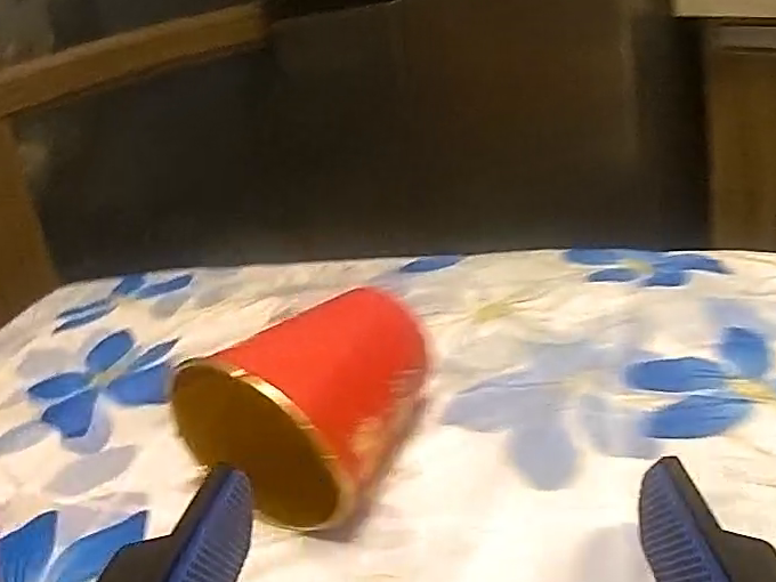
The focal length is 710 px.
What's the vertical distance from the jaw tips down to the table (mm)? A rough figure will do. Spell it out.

seventy-eight millimetres

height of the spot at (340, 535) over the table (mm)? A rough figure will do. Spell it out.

zero millimetres

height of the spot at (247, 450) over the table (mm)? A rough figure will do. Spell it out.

twenty millimetres

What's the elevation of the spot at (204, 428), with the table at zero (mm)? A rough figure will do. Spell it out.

twenty-nine millimetres

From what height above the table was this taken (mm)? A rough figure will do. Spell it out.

one hundred sixty-five millimetres

